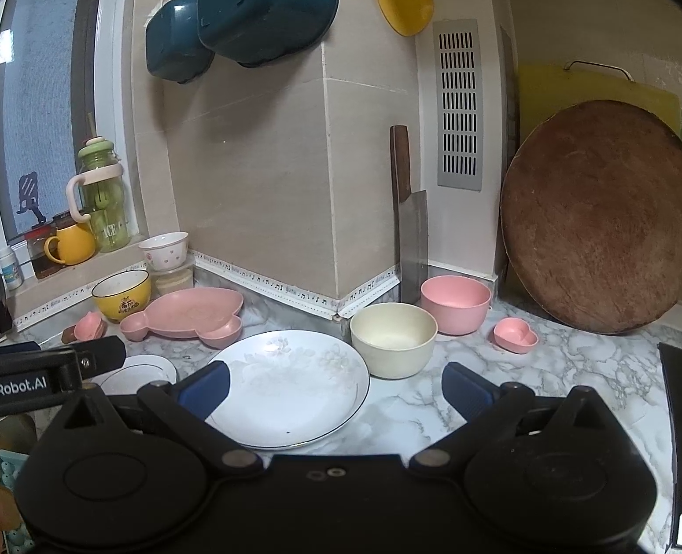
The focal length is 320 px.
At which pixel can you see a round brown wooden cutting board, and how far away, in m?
(600,217), 0.365 m

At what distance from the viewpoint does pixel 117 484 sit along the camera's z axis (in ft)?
0.126

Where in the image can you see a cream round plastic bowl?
[394, 340]

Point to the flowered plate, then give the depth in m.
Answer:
(292, 387), 0.380 m

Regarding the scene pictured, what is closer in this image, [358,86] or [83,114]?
[358,86]

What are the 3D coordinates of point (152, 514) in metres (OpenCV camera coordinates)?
(-0.029, 0.037, 0.035)

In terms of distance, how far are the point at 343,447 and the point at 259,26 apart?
0.459 m

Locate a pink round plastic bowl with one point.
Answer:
(455, 303)

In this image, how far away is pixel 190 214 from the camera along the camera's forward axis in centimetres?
63.6

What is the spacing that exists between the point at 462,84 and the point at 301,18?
0.946 feet

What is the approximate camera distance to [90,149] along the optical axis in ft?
1.598

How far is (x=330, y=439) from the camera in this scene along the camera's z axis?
31.0 cm

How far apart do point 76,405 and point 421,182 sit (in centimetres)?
56.7

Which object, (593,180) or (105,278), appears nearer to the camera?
(593,180)

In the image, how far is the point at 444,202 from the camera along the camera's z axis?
0.535 meters

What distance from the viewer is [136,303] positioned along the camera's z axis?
20.48 inches

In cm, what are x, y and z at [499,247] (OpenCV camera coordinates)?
(27.3, -5.1, 51.4)

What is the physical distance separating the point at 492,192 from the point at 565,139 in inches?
6.15

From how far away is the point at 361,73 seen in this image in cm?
36.4

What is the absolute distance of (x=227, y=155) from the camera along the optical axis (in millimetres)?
480

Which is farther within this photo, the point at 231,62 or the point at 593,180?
the point at 231,62
